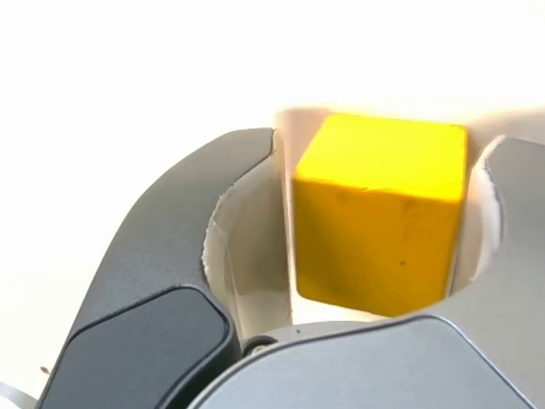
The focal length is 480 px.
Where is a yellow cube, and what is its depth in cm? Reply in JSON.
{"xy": [381, 212], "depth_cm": 11.1}
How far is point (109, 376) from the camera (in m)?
0.063
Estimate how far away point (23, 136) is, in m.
0.200
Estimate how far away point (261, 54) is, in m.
0.145
